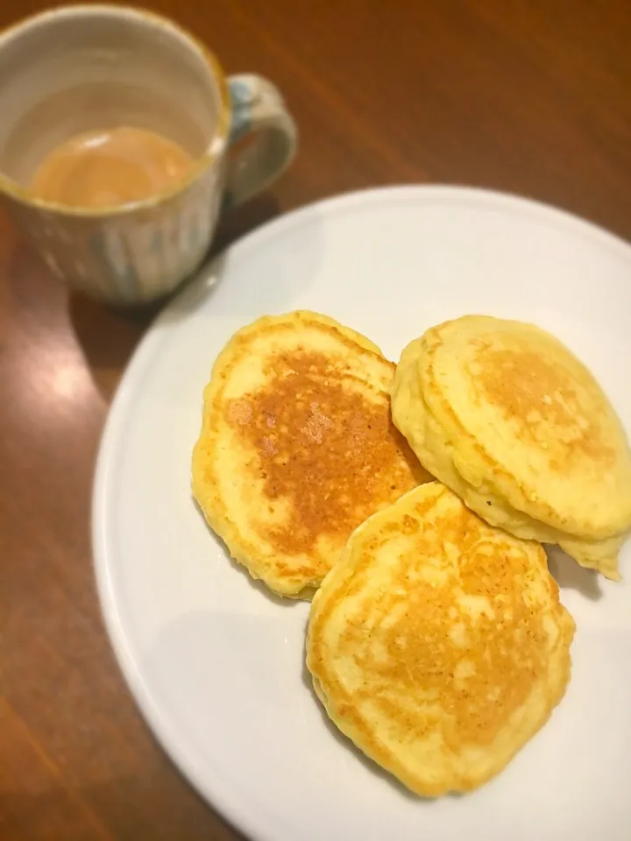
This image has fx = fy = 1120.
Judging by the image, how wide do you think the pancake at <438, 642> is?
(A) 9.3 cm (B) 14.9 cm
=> (A) 9.3 cm
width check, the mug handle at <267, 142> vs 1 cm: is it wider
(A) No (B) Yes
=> (B) Yes
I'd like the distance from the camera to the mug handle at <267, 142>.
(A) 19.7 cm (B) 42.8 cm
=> (B) 42.8 cm
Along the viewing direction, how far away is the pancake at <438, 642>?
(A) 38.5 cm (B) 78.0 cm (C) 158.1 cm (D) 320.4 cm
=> (A) 38.5 cm
